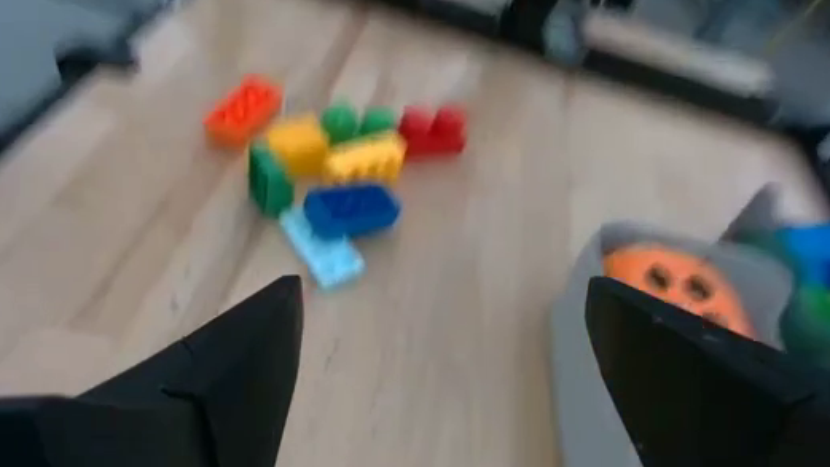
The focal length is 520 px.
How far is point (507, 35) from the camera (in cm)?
61.7
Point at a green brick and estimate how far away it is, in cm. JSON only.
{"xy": [271, 188], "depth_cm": 35.0}
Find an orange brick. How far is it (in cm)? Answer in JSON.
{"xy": [242, 112], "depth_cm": 40.6}
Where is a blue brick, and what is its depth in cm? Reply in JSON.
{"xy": [349, 209], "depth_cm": 35.9}
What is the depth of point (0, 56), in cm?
164.7
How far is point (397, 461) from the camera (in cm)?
28.1
